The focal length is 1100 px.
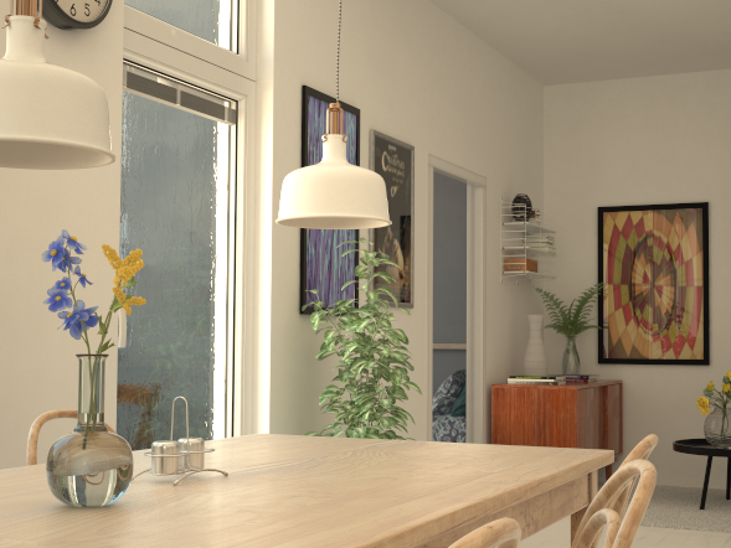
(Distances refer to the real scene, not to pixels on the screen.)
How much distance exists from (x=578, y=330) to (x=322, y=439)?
5.38 metres

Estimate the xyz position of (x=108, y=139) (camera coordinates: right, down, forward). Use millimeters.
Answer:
(-327, -171, 1410)

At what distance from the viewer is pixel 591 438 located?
695cm

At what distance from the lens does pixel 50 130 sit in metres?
1.32

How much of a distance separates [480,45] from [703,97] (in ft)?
5.94

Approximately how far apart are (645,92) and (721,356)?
6.40ft

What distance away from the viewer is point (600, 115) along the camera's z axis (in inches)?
315

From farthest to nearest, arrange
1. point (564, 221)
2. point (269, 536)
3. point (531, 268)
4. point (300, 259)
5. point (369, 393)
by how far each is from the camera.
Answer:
1. point (564, 221)
2. point (531, 268)
3. point (300, 259)
4. point (369, 393)
5. point (269, 536)

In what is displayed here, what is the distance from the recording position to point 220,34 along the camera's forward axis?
4457 mm

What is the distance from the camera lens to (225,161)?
4468 mm

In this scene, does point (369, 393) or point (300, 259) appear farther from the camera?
point (300, 259)

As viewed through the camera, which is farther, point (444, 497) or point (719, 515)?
point (719, 515)

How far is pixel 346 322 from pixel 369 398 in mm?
333

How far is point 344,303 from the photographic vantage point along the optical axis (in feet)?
15.2

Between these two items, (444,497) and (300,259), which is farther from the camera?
(300,259)

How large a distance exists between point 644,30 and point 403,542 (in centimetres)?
589

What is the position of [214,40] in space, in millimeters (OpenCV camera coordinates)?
(-603, -932, 4413)

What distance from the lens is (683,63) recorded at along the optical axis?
7.49 m

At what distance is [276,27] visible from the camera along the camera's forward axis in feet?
15.2

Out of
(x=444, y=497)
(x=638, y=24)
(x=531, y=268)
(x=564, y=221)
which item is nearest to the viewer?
(x=444, y=497)

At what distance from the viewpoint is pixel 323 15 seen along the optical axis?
197 inches

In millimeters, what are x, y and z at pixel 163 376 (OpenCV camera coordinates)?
(-744, 377, 4063)

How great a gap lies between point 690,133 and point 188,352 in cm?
476
